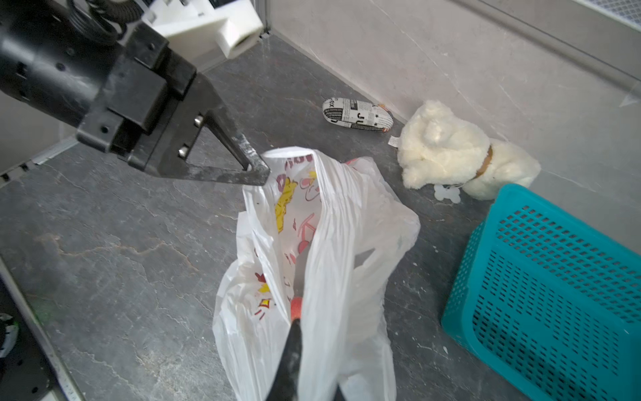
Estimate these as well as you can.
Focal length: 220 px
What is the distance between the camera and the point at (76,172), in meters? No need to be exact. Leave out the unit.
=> 0.40
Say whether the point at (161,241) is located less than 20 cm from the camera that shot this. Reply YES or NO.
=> NO
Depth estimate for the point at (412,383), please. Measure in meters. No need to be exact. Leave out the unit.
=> 0.32
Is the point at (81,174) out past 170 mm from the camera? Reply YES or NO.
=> YES
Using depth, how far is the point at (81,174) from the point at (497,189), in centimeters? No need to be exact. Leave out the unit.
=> 74
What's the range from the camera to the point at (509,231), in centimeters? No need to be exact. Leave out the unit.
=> 40
